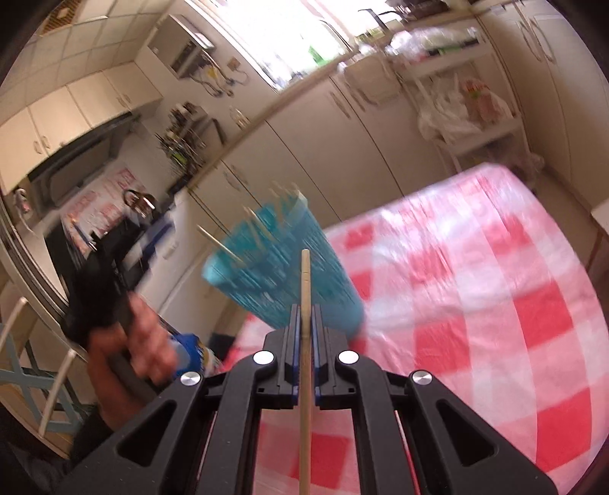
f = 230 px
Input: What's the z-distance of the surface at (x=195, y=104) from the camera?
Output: 143.1 cm.
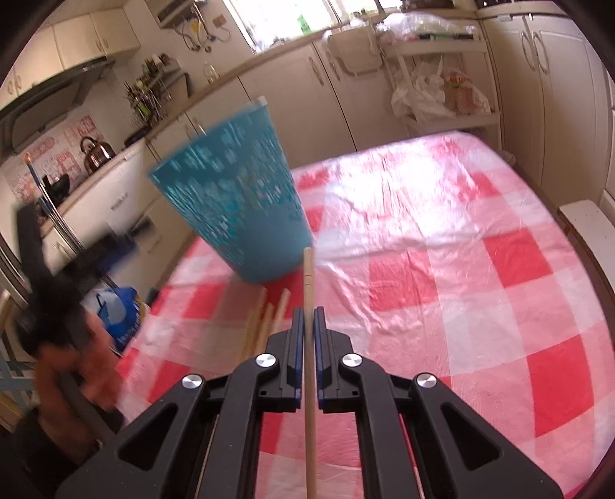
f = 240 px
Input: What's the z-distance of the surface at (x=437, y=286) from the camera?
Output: 16.3 cm.
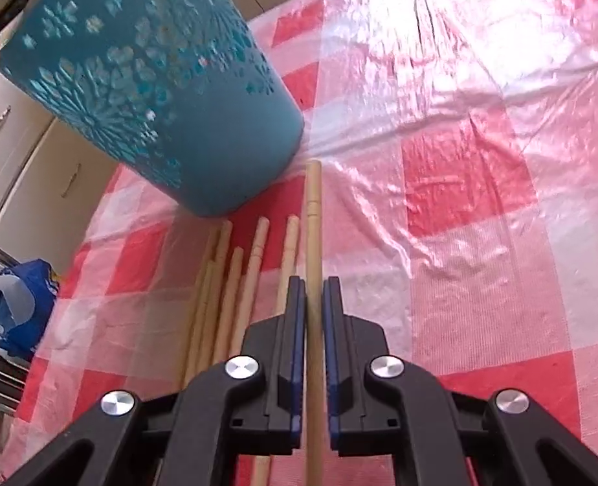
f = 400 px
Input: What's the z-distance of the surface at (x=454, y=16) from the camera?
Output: 20.8 cm.
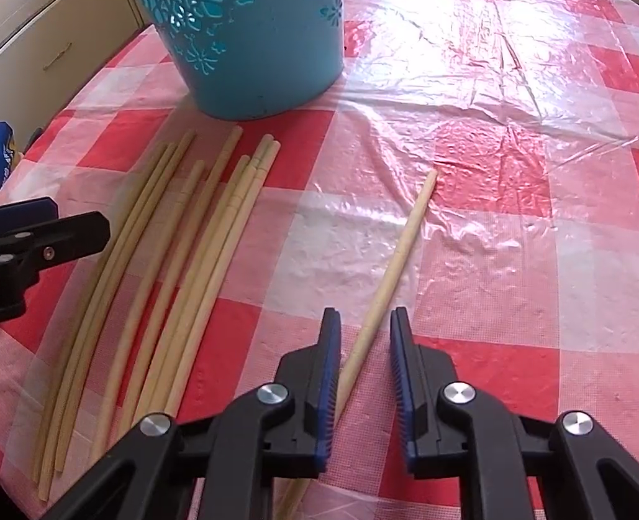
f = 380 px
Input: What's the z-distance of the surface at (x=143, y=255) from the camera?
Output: 16.7 cm.
